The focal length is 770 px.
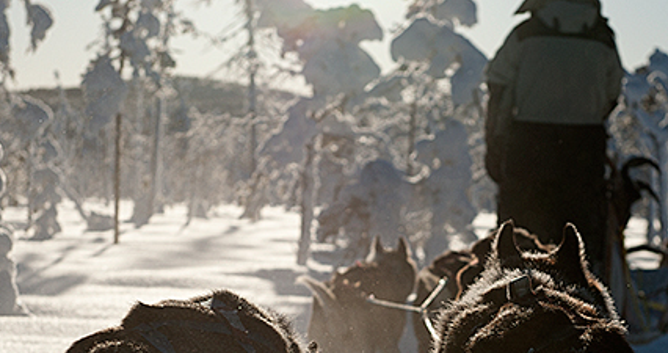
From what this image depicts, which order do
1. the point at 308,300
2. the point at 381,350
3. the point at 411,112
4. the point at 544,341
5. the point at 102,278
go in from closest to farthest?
the point at 544,341
the point at 381,350
the point at 308,300
the point at 102,278
the point at 411,112

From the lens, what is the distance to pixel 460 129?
764 inches

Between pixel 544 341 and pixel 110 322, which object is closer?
pixel 544 341

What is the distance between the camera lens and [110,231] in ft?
109

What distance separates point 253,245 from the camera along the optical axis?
25.0 metres

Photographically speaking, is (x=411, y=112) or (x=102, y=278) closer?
(x=102, y=278)

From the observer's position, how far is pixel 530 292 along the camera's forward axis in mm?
2616

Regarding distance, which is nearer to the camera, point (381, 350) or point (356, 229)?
point (381, 350)

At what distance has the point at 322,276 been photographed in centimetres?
1677

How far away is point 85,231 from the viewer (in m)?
34.0

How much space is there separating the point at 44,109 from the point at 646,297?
25.1 m

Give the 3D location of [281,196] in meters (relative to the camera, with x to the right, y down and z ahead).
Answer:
(-2.41, 1.00, 37.24)

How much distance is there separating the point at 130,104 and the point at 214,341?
163ft

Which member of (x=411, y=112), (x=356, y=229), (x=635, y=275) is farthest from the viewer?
(x=411, y=112)

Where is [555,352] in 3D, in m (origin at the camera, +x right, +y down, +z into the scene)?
(0.65, 0.52, 2.20)

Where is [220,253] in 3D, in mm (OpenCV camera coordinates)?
(-3027, 2104, 21328)

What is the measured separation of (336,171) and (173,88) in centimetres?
2058

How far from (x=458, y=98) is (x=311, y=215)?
16.3 feet

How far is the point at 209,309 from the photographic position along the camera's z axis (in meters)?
2.42

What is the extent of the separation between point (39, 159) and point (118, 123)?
3.62 m

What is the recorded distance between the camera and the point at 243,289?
13.3 meters

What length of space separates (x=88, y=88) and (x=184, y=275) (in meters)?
15.7

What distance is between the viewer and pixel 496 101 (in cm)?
586
